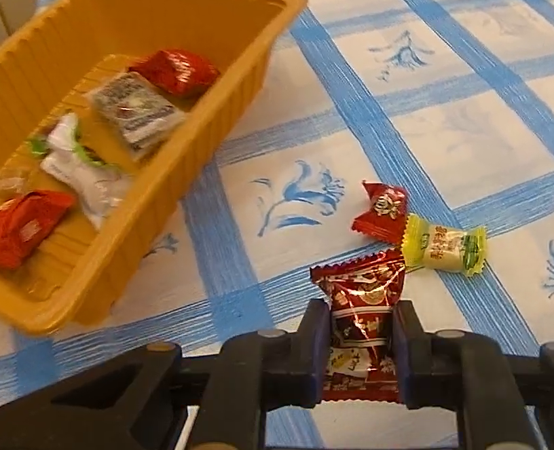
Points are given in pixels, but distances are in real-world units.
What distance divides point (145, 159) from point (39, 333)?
16.8 cm

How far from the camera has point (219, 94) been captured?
26.4 cm

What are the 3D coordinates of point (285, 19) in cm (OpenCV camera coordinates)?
(0.3, -13.2, 30.8)

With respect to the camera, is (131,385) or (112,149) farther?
(112,149)

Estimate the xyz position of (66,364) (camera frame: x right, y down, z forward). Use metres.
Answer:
(-0.115, 0.075, 0.250)

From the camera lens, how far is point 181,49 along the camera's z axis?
1.159 ft

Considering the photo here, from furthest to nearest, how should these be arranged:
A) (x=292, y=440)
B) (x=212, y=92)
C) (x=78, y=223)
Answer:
1. (x=78, y=223)
2. (x=212, y=92)
3. (x=292, y=440)

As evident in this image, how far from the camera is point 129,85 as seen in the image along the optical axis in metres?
0.349

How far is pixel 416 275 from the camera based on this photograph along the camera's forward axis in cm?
26.0

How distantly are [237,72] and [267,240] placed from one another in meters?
0.095

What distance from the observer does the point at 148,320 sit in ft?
0.860

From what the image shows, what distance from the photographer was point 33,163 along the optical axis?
0.345 meters

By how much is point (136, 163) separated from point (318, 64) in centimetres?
15.7

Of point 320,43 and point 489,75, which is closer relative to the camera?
point 489,75

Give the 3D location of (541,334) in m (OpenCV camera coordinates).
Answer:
(0.132, 0.059, 0.229)

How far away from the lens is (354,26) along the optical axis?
0.409 meters

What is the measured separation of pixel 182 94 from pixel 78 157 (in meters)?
0.086

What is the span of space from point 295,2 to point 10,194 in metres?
0.238

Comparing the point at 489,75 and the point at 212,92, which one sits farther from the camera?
the point at 489,75

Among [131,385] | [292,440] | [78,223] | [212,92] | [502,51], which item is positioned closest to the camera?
[131,385]

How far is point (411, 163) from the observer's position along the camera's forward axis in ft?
1.008

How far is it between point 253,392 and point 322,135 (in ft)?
0.872

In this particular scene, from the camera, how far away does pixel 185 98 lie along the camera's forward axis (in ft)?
1.189
